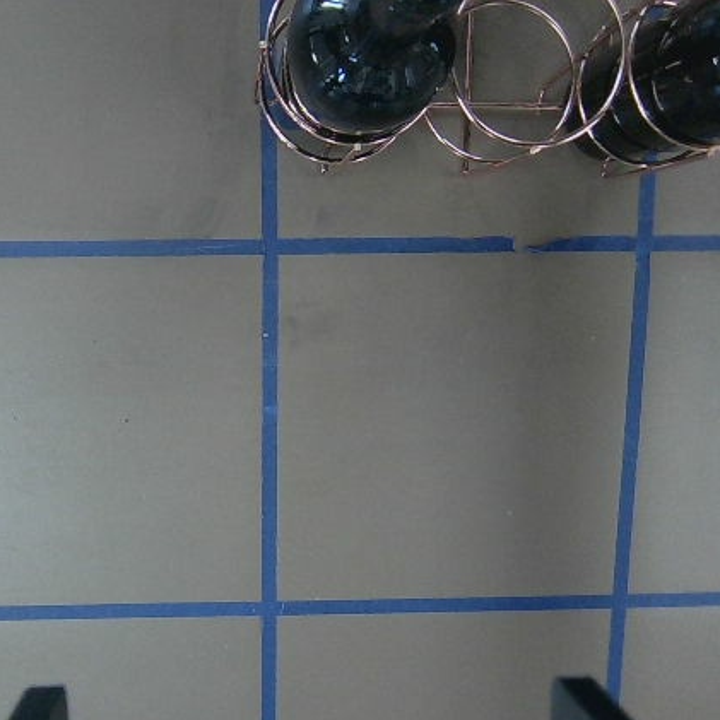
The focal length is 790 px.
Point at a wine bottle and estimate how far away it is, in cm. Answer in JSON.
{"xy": [368, 59], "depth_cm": 30.8}
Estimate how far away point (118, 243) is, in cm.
49.4
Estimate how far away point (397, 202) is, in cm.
49.4
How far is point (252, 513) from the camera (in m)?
0.525
